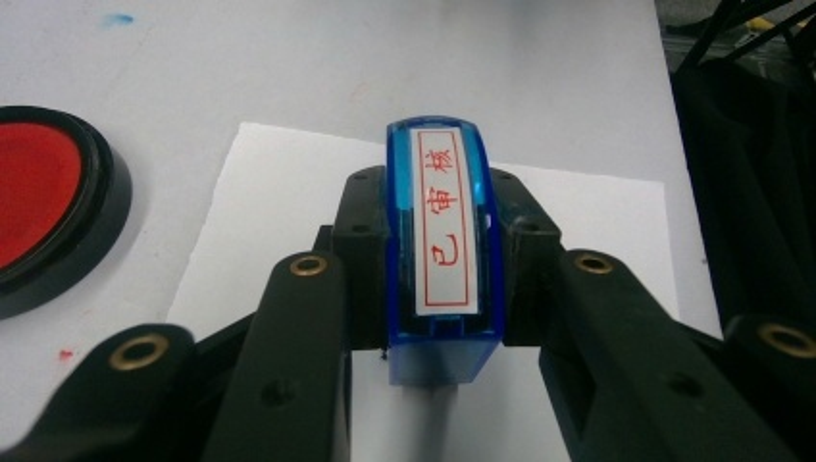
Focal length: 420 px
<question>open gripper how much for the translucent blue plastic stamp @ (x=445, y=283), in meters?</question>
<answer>About 0.023 meters</answer>
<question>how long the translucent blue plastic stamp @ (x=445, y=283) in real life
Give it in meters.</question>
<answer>About 0.067 meters</answer>
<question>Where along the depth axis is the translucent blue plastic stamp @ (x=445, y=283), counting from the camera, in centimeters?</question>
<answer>About 8.4 centimeters</answer>
